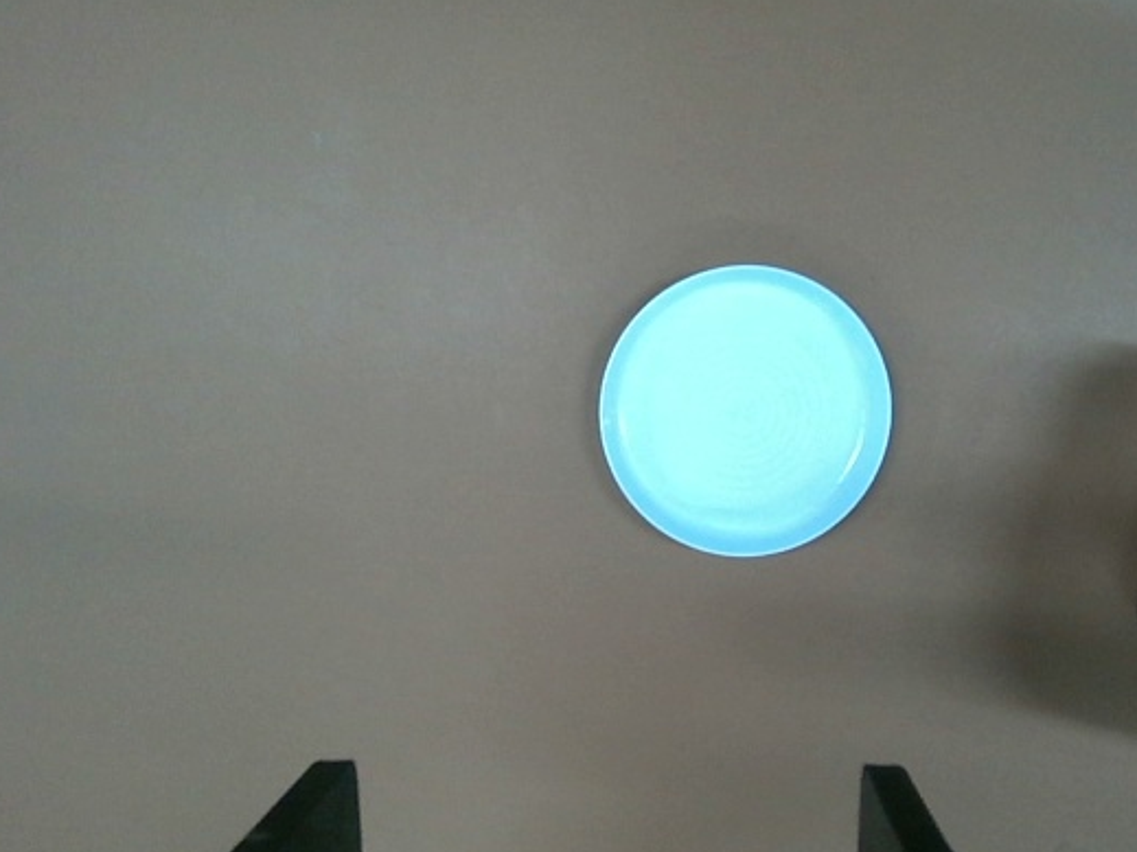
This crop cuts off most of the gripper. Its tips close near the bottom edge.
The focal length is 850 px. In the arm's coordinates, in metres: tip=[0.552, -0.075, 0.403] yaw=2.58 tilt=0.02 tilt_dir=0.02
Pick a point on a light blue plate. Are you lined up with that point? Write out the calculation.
Light blue plate: at (745, 384)
Where the gripper would land: (659, 524)
Gap right in the image ≈ 0.058 m
Gap up in the image ≈ 0.090 m
Image right, in the arm's axes = (cos(yaw), sin(yaw)) = (cos(2.58), sin(2.58)) = (-0.846, 0.533)
Image up, in the arm's axes = (-sin(yaw), cos(yaw)) = (-0.533, -0.846)
Move = gap right × image right + gap up × image up = 0.058 × (-0.846, 0.533) + 0.090 × (-0.533, -0.846) = (-0.097, -0.045) m
New position = tip + move = (0.552, -0.075) + (-0.097, -0.045) = (0.455, -0.120) m
Distance to move = √((-0.097)² + (-0.045)²) = 0.107 m
Lined up (within 0.02 m)? 0.107 ≥ 0.02, so no
